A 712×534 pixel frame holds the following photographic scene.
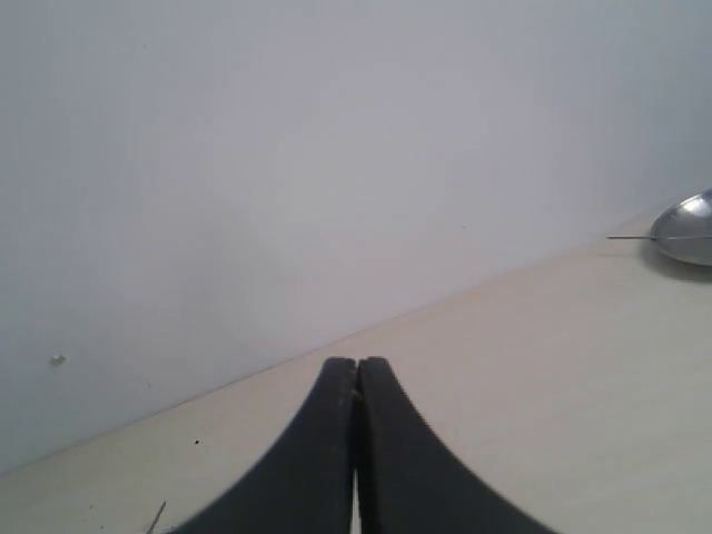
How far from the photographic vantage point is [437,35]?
56.1 centimetres

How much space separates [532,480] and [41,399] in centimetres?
58.0

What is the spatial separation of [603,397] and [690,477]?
94 mm

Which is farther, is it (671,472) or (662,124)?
(662,124)

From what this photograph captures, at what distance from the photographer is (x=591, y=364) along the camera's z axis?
0.463 m

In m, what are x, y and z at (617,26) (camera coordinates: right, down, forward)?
(0.276, -0.231, 0.579)

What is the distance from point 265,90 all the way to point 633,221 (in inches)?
18.16

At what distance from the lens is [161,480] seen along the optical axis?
56.2cm

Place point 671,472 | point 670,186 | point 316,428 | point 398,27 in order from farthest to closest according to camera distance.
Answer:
point 670,186, point 398,27, point 671,472, point 316,428

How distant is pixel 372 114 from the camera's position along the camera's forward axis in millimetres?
583

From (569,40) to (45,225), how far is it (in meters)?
0.586

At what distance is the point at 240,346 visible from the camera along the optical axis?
2.220 ft

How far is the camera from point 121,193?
0.585m

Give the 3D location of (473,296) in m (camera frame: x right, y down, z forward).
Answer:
(0.143, 0.059, 0.657)

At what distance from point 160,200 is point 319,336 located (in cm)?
24.9

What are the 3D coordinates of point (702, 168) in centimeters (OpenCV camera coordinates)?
(41.4, -9.3, 65.8)

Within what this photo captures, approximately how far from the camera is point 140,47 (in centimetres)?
53.1

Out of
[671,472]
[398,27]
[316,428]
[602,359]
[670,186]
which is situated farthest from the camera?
[670,186]

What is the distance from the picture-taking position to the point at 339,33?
1.800 feet

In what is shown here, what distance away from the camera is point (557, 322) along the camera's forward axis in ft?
1.768

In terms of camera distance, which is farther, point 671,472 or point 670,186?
point 670,186

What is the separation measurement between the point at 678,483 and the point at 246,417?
1.384 ft

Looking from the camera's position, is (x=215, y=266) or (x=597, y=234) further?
(x=597, y=234)
